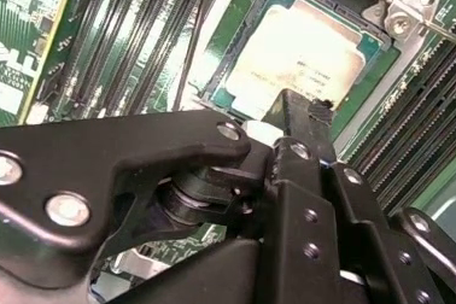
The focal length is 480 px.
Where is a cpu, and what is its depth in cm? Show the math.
Pixel: (304, 59)
Edge pixels: (248, 41), (341, 100)
Size in pixels = sqrt((341 - 248)^2 + (100 - 41)^2) = 110 px
Physical size ≈ 4.2 cm
Depth = focal length * physical size / size in pixels = 480 * 4.2 / 110 = 18.3 cm
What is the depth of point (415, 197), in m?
0.217
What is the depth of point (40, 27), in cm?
17.6
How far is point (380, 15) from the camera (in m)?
0.173
